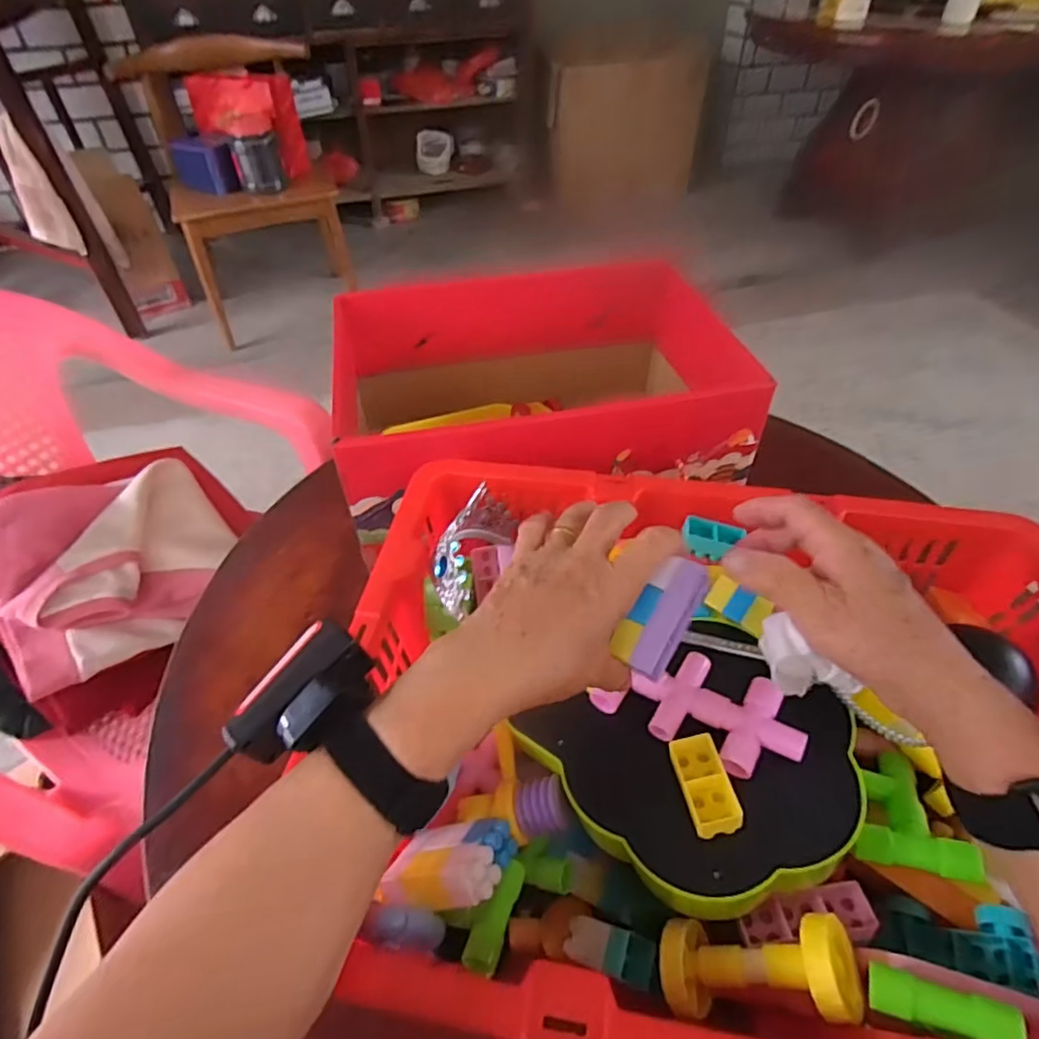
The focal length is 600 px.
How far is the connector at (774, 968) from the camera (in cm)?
31.3
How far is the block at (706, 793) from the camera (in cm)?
33.0
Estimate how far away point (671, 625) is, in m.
0.341
